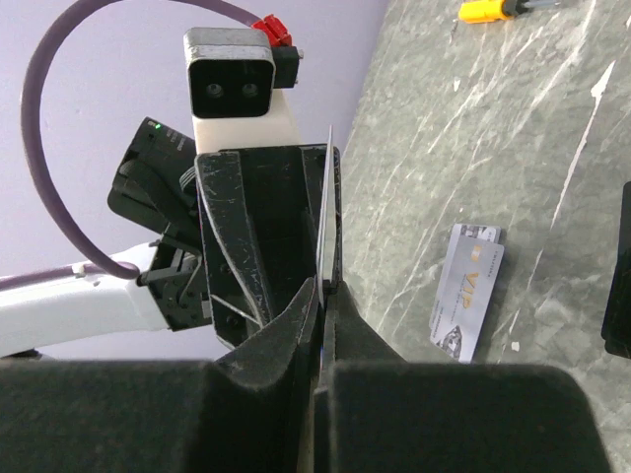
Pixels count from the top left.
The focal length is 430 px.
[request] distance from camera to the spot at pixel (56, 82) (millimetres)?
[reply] Around 644 mm.
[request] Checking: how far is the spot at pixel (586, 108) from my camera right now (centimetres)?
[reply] I'd say 24.4 cm.
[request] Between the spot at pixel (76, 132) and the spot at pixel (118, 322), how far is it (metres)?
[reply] 0.436 m or so.
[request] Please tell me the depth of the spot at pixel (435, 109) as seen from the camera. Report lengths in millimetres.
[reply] Approximately 435 mm.
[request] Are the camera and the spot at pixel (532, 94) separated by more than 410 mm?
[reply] No.
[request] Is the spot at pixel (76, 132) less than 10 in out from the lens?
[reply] No.
